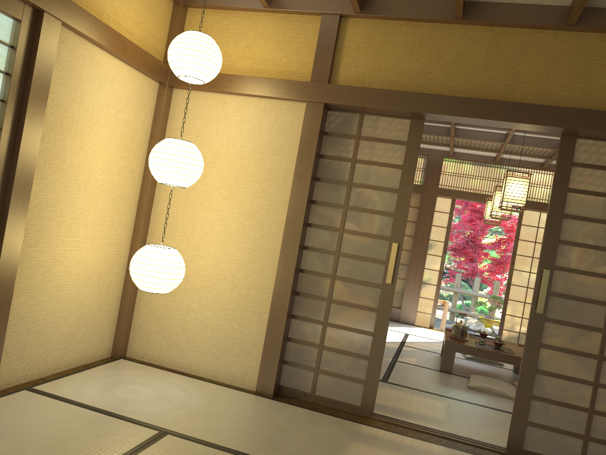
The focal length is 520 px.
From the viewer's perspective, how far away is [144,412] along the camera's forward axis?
320 cm

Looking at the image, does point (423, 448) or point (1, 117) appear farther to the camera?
point (423, 448)

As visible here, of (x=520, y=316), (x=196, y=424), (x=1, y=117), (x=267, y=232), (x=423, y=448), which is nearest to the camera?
(x=1, y=117)

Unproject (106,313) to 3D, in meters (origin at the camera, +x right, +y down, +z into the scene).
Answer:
(-1.52, 0.67, 4.06)

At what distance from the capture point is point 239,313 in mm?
4055

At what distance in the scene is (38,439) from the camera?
103 inches

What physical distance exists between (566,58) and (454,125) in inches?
124

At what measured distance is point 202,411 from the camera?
338 cm

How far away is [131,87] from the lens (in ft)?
12.8

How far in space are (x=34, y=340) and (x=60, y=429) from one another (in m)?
0.82

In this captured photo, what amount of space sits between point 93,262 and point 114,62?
1426 mm

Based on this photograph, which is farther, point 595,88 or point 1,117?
point 595,88

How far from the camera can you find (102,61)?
3544 millimetres

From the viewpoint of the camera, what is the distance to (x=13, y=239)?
3012 millimetres

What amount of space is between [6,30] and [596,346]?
4074mm

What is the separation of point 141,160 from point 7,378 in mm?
1823

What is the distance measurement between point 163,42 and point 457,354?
17.1 feet

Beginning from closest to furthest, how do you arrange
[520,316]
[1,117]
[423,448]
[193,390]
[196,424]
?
[1,117]
[196,424]
[423,448]
[193,390]
[520,316]

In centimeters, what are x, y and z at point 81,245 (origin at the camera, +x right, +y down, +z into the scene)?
(-154, 13, 366)

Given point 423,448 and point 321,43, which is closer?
point 423,448

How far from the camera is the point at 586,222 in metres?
3.57

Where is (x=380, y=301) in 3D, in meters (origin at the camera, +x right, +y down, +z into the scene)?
(0.57, 0.55, 3.89)

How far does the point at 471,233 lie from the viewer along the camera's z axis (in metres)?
11.7
